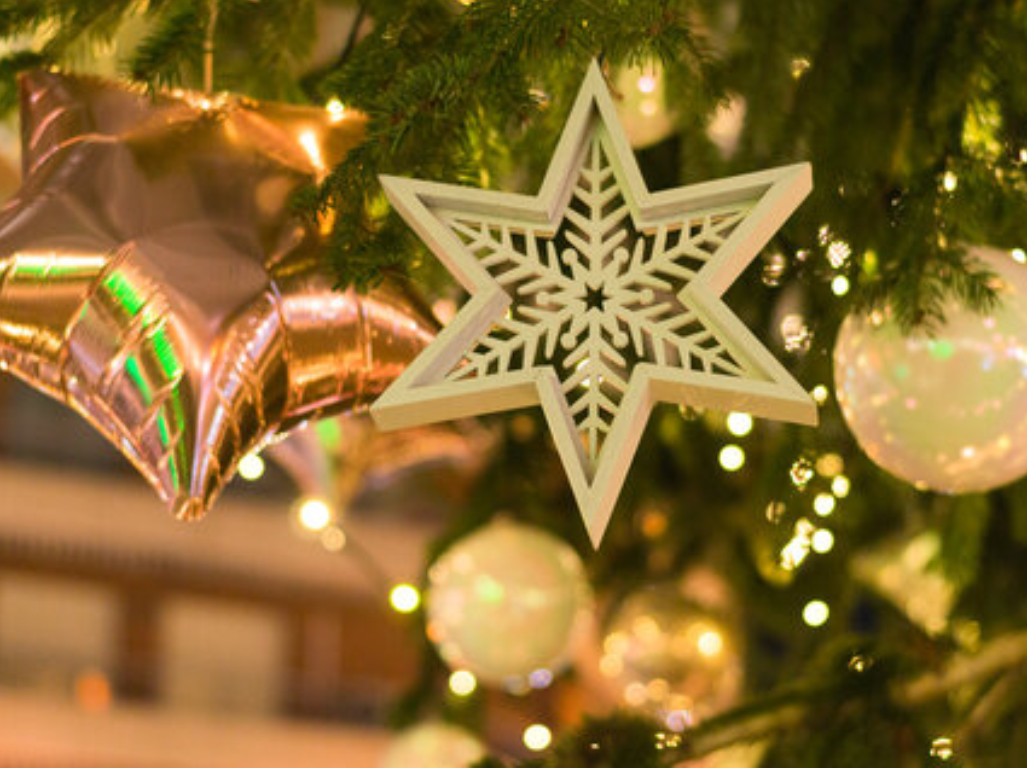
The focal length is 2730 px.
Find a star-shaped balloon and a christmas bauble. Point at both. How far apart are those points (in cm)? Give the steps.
Star-shaped balloon: at (170, 281), depth ≈ 205.6 cm
Christmas bauble: at (965, 385), depth ≈ 218.9 cm
Offset across the image ≈ 62.5 cm
Depth offset = 218.9 − 205.6 = 13.3 cm
Distance = √(offset across the image² + depth offset²) = √(62.5² + 13.3²) = 63.9 cm
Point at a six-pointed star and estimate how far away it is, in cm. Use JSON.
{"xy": [595, 300], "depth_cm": 194.3}
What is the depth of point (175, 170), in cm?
211.4
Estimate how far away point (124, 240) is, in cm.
208.3
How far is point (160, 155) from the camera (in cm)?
212.2
